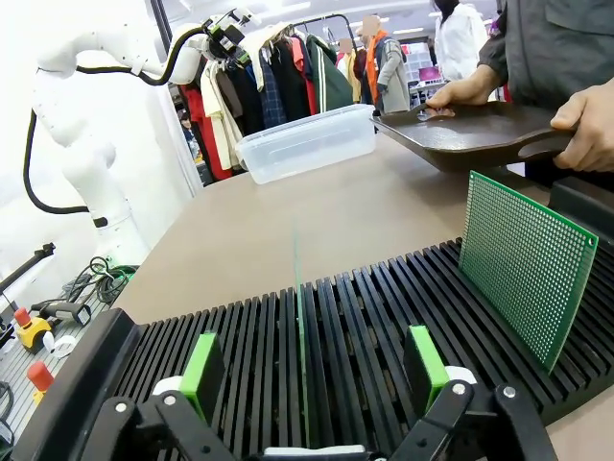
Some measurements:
Question: From the spot at <551, 242>, how far is the spot at <598, 274>?
(A) 16.0cm (B) 9.5cm
Answer: (B)

Question: Which has the larger depth value, the spot at <598, 274> or the spot at <438, 386>?
(A) the spot at <598, 274> (B) the spot at <438, 386>
Answer: (A)

Question: Roughly how far is the spot at <386, 153> from the spot at <438, 386> in the actual scene?
(A) 131.4cm (B) 36.3cm (C) 69.1cm
Answer: (C)

Question: I want the one farther from the camera, the spot at <239, 130> or the spot at <386, 153>.
(A) the spot at <239, 130> (B) the spot at <386, 153>
Answer: (A)

